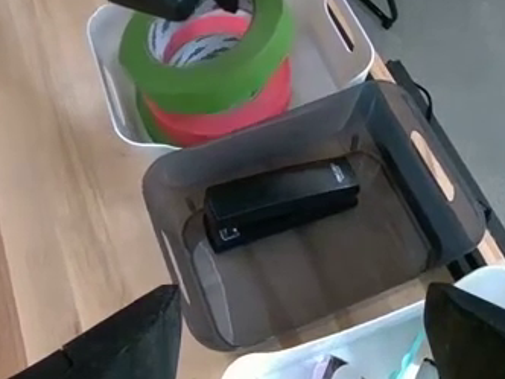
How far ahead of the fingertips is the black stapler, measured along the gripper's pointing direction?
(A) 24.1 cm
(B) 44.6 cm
A
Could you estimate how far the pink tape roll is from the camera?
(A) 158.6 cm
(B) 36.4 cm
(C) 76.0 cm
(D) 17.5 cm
B
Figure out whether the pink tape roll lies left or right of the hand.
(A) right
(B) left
B
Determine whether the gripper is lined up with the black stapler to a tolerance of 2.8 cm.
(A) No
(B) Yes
A
